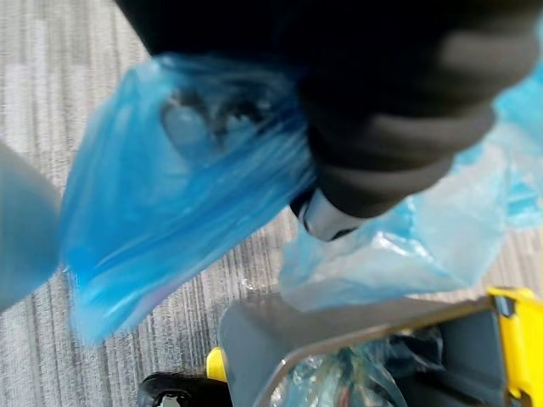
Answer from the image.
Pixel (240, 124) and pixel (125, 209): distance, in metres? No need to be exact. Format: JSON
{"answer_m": 0.05}
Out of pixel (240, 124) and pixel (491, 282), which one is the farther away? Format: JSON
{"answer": "pixel (491, 282)"}
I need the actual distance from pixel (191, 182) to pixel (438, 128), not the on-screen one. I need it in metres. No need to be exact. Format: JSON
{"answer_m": 0.07}
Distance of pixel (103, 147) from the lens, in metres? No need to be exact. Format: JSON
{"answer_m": 0.08}
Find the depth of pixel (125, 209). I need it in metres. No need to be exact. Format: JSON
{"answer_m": 0.09}
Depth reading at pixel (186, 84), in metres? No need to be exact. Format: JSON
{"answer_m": 0.07}
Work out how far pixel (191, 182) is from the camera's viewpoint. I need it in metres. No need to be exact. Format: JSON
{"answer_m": 0.08}
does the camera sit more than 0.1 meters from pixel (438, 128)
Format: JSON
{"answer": false}
